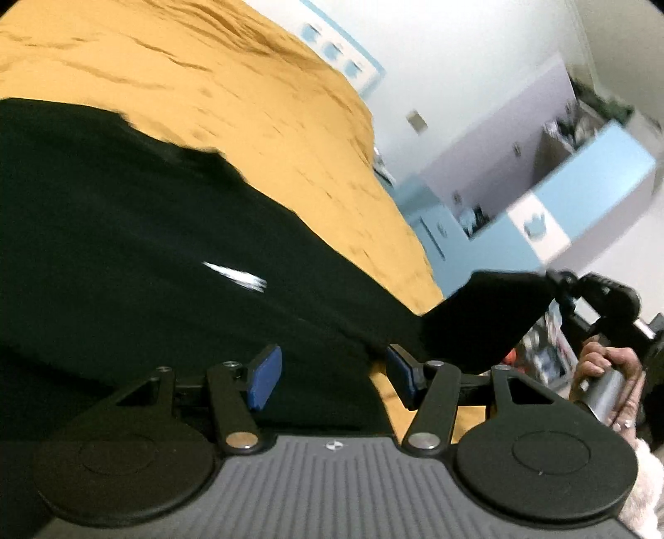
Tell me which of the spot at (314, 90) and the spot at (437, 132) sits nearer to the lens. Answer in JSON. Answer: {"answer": "spot at (314, 90)"}
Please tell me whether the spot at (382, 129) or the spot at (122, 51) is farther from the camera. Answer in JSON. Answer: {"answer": "spot at (382, 129)"}
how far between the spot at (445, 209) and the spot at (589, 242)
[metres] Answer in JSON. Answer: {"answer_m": 1.0}
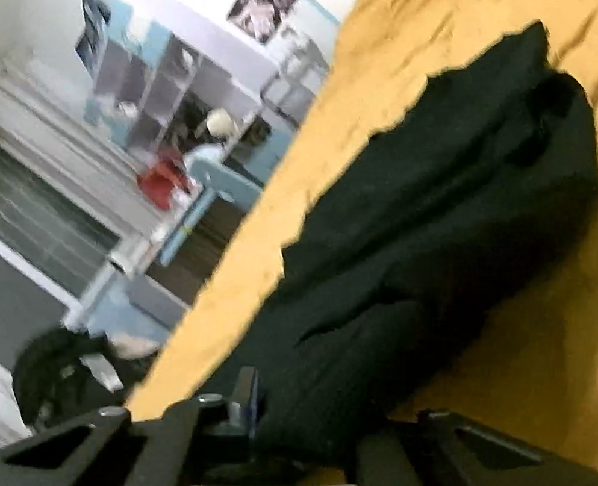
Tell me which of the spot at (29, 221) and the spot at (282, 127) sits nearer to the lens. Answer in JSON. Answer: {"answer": "spot at (282, 127)"}
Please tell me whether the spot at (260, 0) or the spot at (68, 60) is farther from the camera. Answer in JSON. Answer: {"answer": "spot at (68, 60)"}
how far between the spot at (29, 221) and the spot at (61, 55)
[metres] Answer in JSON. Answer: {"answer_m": 1.4}
